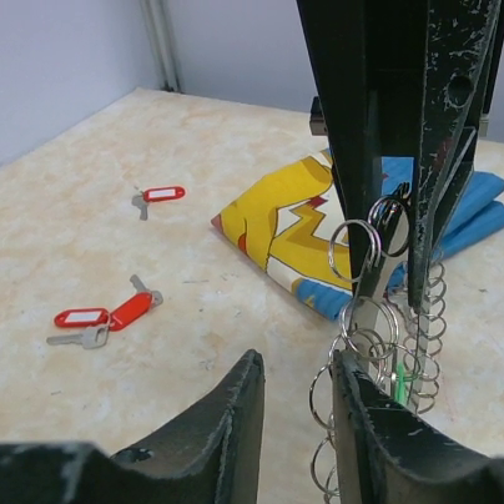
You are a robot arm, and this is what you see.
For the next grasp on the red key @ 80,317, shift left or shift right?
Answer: left
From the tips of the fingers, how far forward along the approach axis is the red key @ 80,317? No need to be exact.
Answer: 0.18 m
